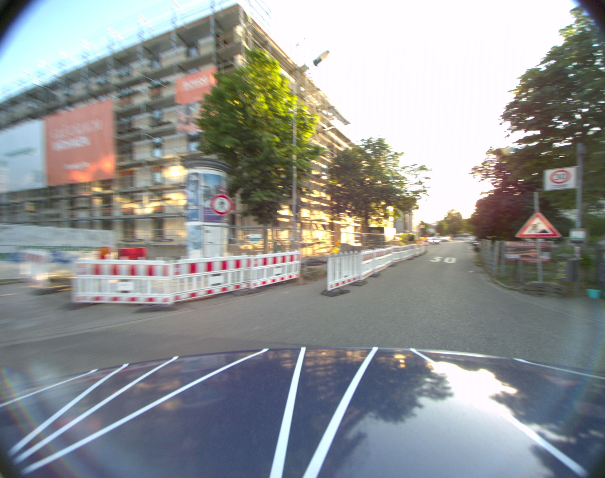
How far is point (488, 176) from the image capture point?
516 inches

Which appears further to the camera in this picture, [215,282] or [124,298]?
[215,282]

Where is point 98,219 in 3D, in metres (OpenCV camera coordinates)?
(-16.35, -1.78, 16.93)

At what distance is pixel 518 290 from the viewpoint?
23.5 ft

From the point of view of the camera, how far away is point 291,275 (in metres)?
8.34

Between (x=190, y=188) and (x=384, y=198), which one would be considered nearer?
(x=190, y=188)

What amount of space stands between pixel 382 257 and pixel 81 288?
1213cm

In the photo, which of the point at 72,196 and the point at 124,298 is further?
the point at 72,196

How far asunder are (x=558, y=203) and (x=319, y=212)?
53.6 feet

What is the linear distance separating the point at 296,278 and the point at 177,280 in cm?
392

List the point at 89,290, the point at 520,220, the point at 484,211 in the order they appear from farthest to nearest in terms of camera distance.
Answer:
the point at 484,211 → the point at 520,220 → the point at 89,290

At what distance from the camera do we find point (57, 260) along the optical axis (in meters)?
7.61

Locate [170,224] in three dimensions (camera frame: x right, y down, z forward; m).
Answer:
(-10.07, -1.26, 16.07)

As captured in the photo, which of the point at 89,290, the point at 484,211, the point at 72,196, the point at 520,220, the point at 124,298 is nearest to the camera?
the point at 124,298

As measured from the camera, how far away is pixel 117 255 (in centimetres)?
980

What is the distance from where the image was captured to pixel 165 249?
53.1 ft

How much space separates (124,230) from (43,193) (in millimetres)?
11833

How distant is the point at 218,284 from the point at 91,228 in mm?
18877

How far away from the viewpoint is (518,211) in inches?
451

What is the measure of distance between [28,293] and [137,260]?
14.0 feet

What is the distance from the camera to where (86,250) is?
27.0 ft

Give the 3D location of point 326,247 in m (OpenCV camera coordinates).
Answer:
(2.05, 0.54, 19.38)

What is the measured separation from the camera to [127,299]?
5652 millimetres
